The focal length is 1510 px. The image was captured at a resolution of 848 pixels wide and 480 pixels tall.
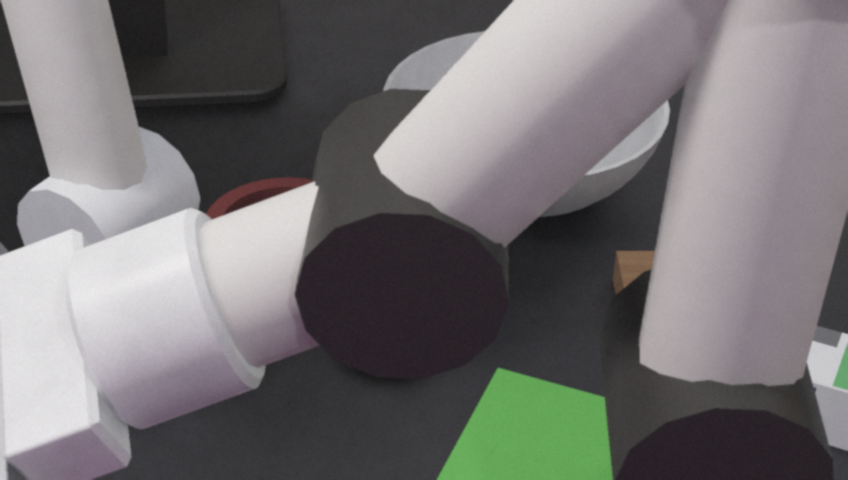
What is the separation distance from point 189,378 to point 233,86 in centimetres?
52.3

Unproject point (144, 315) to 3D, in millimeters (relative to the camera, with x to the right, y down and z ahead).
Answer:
(-98, 27, 531)

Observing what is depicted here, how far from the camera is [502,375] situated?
0.811 m

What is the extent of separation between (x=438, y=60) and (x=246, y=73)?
14.5 centimetres

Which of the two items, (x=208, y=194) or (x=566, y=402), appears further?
(x=208, y=194)

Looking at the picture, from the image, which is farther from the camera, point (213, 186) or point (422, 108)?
point (213, 186)

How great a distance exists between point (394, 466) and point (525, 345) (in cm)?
11.9

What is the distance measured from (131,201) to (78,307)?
19.3cm

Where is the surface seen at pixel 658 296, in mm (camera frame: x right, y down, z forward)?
(78, 19, 504)

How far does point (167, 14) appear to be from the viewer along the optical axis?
43.94 inches

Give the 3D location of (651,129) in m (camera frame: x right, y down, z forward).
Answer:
(0.142, -0.069, 0.943)

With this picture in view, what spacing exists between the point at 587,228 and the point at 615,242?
0.069 feet

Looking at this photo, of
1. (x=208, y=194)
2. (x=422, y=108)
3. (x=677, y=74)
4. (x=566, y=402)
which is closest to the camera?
(x=677, y=74)

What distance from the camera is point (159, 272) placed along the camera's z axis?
0.534 meters

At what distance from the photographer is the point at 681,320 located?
496mm

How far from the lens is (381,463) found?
2.500 ft

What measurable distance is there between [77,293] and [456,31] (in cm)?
63.1

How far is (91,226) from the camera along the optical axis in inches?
27.91

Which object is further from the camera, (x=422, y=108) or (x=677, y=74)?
(x=422, y=108)

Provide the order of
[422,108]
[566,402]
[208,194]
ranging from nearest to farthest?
[422,108]
[566,402]
[208,194]

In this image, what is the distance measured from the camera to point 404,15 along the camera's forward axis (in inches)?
45.06

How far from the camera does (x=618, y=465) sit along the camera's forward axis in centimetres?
51.0

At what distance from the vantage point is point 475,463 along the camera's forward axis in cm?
75.7
